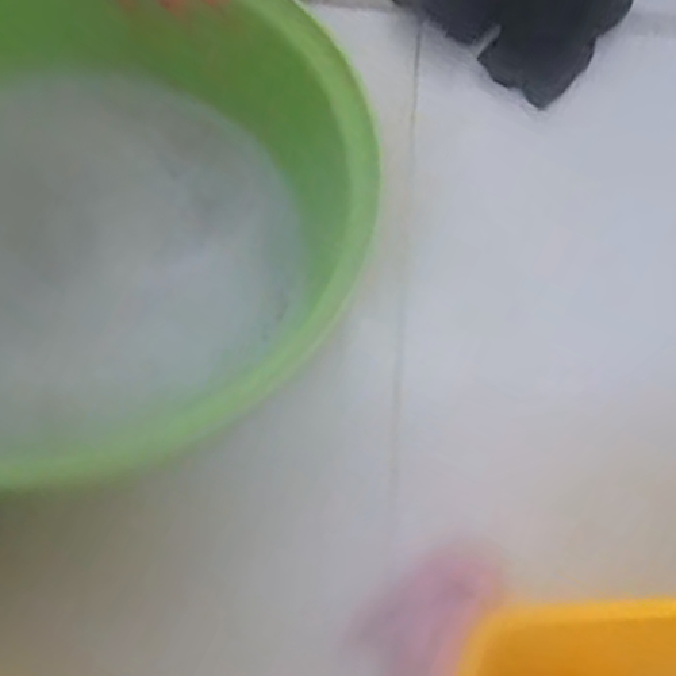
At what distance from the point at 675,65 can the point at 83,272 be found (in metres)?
0.49

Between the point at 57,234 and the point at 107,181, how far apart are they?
0.160ft

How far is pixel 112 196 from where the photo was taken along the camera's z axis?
2.109 feet

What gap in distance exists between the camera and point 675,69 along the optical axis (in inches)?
31.11

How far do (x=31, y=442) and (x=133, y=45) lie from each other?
0.28 meters

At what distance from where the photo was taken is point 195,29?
638mm

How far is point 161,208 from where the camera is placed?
0.64 metres

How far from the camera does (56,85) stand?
2.138 ft

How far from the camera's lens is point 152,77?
0.66m

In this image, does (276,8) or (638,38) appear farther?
(638,38)

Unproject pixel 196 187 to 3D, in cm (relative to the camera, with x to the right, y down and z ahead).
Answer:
(-9.5, -9.9, 64.7)

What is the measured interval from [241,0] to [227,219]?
5.25 inches

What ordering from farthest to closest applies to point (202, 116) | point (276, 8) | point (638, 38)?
point (638, 38) → point (202, 116) → point (276, 8)

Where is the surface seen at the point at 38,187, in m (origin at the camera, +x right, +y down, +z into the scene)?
(-0.198, -0.098, 0.636)

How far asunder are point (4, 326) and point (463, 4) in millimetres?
441

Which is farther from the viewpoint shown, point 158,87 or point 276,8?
point 158,87

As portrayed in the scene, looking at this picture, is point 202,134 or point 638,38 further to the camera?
point 638,38

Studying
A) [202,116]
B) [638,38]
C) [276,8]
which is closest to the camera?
[276,8]

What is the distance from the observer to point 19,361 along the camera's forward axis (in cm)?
59.3

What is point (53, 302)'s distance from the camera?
2.025 ft

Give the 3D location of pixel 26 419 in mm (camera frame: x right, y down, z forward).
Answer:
(-191, 51, 580)

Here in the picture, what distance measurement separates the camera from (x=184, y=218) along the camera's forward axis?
0.64 meters

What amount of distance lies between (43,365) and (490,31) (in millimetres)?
436
